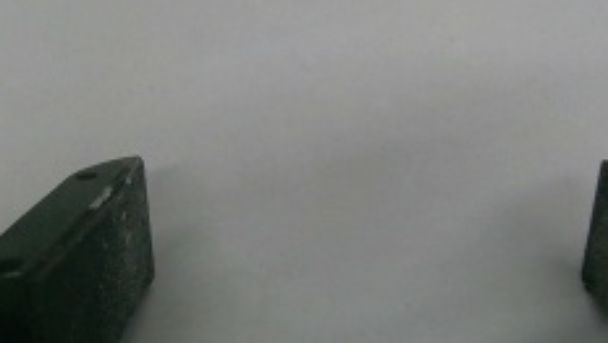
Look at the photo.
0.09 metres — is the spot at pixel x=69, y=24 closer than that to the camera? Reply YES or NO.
NO
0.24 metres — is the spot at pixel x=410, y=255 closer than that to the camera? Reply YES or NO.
YES
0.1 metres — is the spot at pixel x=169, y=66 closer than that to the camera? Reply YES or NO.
NO
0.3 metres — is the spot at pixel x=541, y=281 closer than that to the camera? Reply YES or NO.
YES
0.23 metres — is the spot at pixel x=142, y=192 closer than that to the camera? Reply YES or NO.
YES
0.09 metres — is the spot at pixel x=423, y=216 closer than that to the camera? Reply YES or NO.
NO
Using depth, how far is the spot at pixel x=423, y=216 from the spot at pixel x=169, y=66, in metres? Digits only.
0.068
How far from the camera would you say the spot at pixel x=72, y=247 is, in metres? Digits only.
0.072
